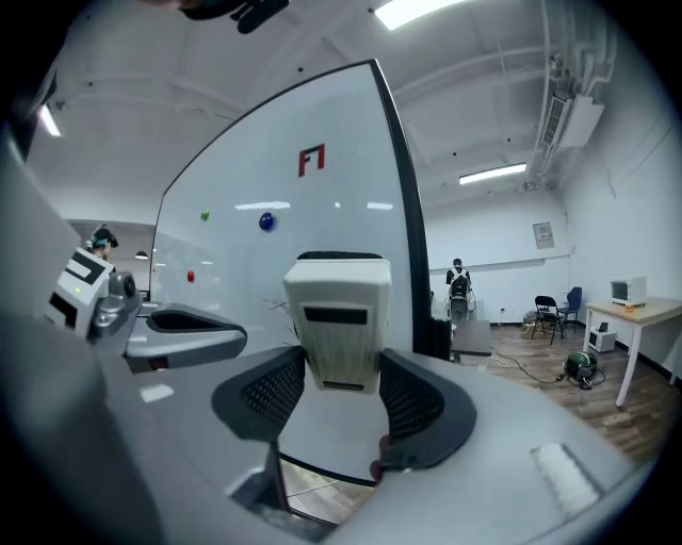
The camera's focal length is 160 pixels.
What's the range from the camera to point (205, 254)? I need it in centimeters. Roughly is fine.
Roughly 31 cm.
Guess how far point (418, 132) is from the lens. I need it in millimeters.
1912 mm.
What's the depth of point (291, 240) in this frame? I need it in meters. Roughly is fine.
Depth: 0.22 m.
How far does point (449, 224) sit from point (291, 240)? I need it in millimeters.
That's roughly 4368 mm.
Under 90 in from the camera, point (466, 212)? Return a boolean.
false
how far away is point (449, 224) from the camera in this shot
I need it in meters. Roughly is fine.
Around 3.46 m.
